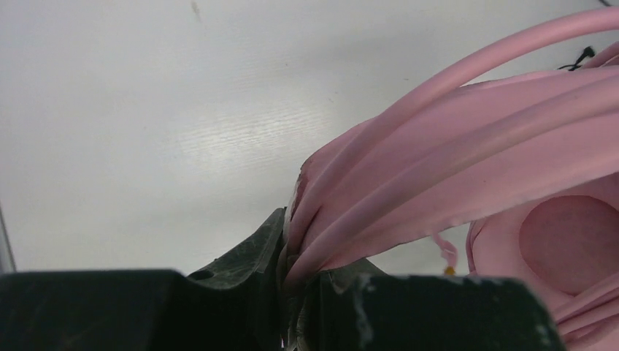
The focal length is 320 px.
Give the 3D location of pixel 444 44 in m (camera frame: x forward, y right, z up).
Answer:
(0.399, 0.165, 0.171)

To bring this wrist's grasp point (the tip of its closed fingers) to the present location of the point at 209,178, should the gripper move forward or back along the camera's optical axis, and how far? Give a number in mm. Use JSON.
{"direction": "forward", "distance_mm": 234}

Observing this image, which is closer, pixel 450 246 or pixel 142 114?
pixel 142 114

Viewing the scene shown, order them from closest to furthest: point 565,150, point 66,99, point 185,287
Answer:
point 185,287 → point 565,150 → point 66,99

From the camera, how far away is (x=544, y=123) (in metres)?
0.071

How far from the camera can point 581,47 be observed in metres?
0.414

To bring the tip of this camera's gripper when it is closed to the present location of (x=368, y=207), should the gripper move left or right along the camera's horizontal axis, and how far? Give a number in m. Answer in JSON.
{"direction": "right", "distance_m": 0.019}

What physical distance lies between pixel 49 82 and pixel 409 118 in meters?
0.442

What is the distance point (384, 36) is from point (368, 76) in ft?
0.177

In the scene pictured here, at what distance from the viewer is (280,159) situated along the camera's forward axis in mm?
389

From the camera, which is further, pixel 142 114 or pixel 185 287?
pixel 142 114

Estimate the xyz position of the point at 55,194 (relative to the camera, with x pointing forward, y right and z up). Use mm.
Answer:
(369, -305, -18)

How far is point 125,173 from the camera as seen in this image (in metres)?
0.375

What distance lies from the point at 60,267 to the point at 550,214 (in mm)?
483

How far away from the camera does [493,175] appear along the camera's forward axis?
0.073 metres

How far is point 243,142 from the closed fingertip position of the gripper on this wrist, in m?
0.256

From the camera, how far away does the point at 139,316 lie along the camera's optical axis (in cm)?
3.2

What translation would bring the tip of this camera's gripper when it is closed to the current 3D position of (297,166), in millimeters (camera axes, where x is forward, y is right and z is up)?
(242, -15, 32)

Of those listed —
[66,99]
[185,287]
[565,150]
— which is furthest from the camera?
[66,99]

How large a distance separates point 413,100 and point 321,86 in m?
0.317

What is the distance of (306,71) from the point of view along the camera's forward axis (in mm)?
387

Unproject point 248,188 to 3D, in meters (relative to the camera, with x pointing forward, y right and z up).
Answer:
(0.387, -0.080, -0.011)

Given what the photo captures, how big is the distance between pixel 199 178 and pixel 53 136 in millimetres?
174

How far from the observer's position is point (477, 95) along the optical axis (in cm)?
8.3

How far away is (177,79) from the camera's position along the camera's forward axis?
37.4cm

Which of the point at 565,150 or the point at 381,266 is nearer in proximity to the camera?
the point at 565,150

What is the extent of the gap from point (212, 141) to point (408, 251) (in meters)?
0.282
